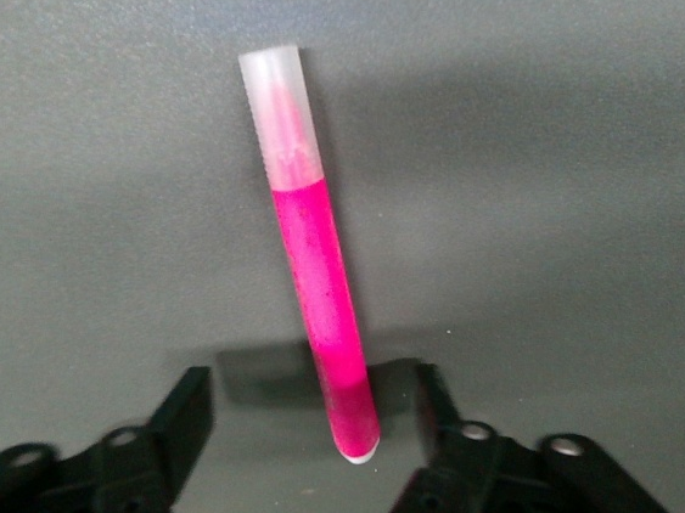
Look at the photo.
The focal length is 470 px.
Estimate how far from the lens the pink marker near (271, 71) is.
About 12.2 cm

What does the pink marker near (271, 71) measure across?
About 1.5 cm

